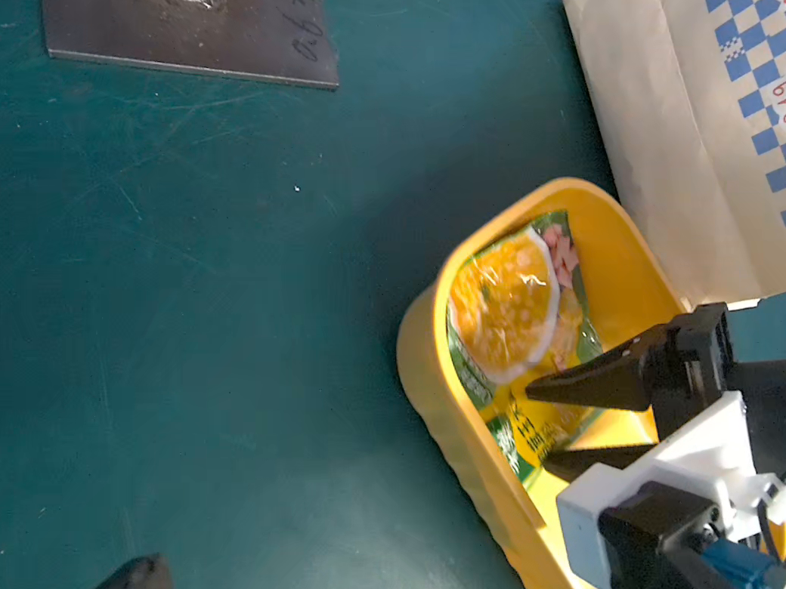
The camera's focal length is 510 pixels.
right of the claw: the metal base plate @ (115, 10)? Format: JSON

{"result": false}

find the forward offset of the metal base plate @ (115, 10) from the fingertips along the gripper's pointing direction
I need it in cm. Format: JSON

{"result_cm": 20.5}

